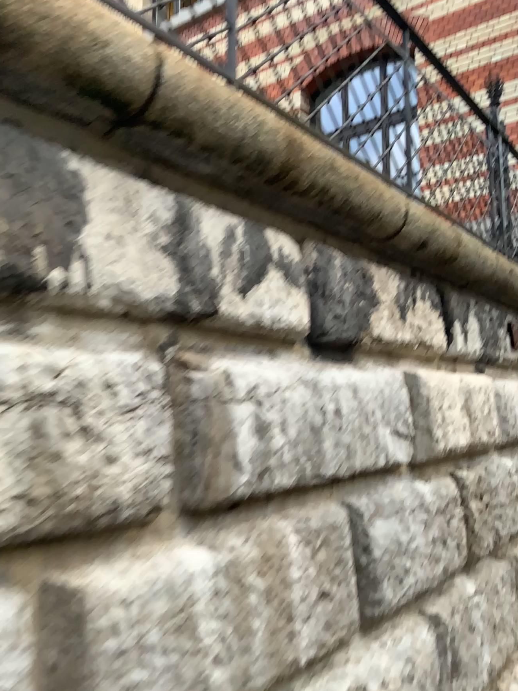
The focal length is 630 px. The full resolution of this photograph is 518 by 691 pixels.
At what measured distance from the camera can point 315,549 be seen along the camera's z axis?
1.73 m

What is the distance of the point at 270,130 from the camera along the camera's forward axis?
5.38 ft

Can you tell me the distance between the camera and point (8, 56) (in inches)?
42.7

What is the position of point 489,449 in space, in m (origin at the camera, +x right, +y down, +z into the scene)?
(1.08, 0.49, 2.97)

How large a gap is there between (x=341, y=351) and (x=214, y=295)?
69 centimetres

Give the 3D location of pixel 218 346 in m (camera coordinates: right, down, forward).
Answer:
(-0.11, 0.00, 1.66)

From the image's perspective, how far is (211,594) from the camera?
4.47 ft

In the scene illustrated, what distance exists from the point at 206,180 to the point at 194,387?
1.99 feet

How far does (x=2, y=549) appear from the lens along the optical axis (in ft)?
3.59

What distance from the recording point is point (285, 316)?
1.80m

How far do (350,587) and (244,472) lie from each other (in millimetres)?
582

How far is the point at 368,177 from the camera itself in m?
2.09

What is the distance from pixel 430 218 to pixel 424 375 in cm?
66

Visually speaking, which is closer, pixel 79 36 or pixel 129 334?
pixel 79 36

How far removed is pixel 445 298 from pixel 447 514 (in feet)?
3.49

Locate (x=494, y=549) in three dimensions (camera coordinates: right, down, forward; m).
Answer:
(1.08, 0.93, 2.89)

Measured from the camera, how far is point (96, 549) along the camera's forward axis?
49.0 inches

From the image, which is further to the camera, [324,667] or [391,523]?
[391,523]

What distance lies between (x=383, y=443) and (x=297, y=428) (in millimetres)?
608

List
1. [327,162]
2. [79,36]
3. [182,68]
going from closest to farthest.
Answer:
1. [79,36]
2. [182,68]
3. [327,162]

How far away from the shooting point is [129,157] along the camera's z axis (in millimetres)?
1487

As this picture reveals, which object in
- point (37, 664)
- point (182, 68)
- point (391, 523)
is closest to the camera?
point (37, 664)
